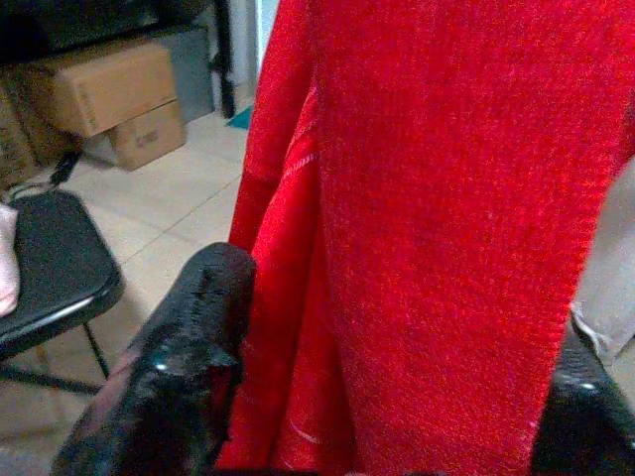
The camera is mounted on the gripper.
Which is closest to the camera between pixel (231, 366) and pixel (266, 299)?
=> Closer: pixel (231, 366)
Length of the straight line joining pixel (171, 303) and the red fabric seen at (446, 217)? Roughly is fine.
=> Around 5 cm, point to point.
Compute the depth of the red fabric seen at (446, 217) in camera coordinates. Roughly is fine.
=> That's 6 cm.
